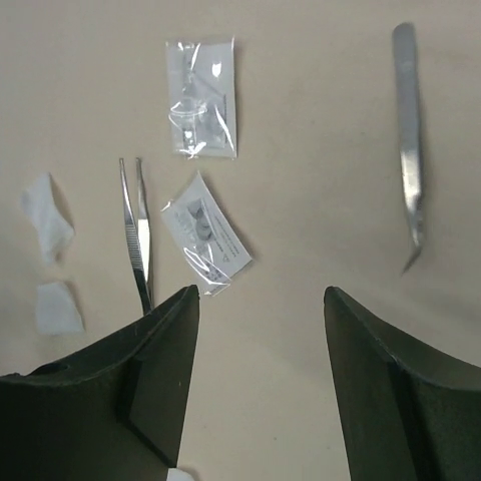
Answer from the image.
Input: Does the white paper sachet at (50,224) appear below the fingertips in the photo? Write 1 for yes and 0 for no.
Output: 0
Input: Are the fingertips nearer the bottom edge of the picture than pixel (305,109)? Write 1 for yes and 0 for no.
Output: 1
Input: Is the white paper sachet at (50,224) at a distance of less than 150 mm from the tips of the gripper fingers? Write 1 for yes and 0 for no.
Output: 0
